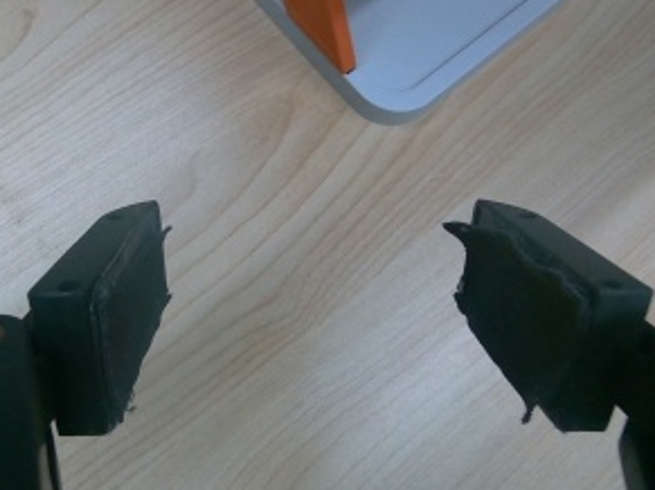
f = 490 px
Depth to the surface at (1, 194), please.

About 18.1 centimetres.

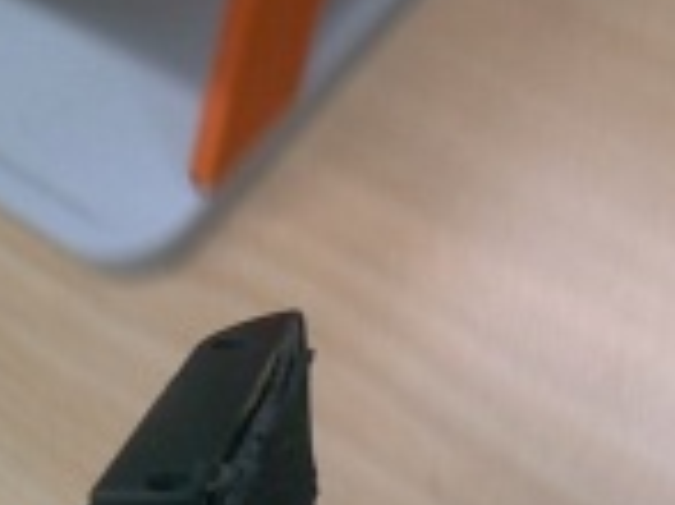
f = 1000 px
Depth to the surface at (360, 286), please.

About 26.1 centimetres.

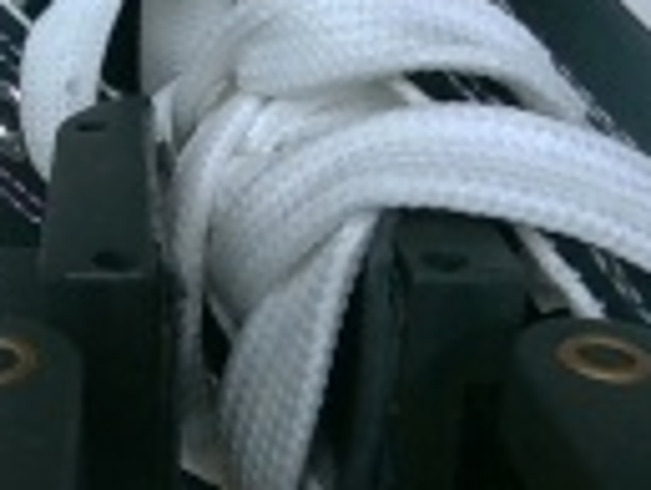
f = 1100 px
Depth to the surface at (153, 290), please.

About 8.4 centimetres.

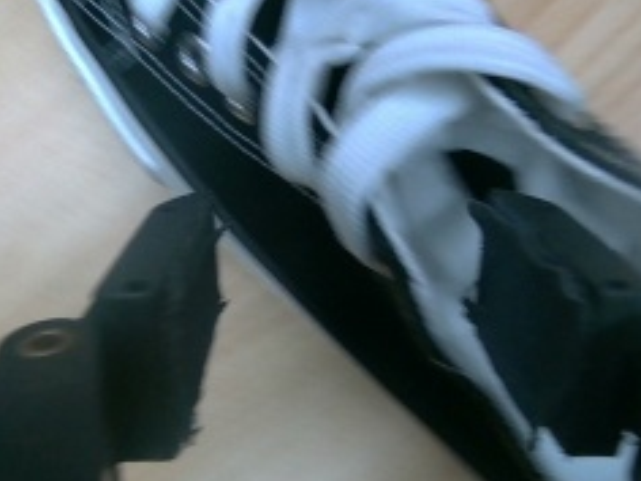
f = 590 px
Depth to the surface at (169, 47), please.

About 16.1 centimetres.

